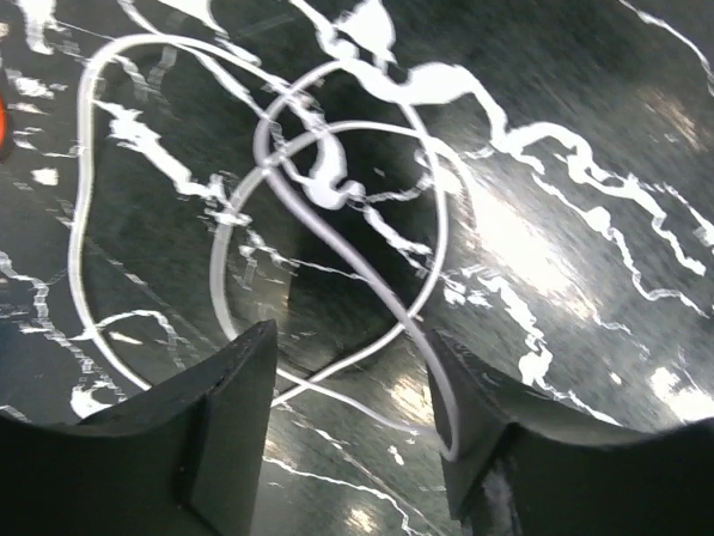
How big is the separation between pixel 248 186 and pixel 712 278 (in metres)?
0.163

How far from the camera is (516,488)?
66mm

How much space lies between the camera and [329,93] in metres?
0.153

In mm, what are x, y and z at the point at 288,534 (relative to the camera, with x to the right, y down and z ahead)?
(-29, 112, 193)

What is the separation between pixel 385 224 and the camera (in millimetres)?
161

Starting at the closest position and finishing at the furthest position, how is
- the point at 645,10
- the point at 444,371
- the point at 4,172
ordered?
1. the point at 444,371
2. the point at 645,10
3. the point at 4,172

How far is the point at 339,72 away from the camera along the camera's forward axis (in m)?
0.152

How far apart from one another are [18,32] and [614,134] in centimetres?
19.9

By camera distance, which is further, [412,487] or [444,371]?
[412,487]

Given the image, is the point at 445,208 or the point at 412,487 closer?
the point at 445,208

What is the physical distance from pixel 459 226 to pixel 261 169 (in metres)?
0.071

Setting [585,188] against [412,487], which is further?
[412,487]

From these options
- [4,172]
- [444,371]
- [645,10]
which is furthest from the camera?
[4,172]

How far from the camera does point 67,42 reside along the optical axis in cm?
15.5

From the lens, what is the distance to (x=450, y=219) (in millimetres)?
160

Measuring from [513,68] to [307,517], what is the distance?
186 mm

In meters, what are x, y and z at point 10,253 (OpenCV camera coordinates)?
(-0.130, -0.006, 0.173)

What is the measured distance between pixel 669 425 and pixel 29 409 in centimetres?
25.1

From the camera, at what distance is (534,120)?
15.1cm

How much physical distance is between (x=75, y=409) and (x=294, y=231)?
0.118 metres

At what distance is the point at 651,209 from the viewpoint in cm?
15.4

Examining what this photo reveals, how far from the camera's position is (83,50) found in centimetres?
15.6

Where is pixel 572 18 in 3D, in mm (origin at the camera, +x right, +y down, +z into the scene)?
(66, -77, 143)
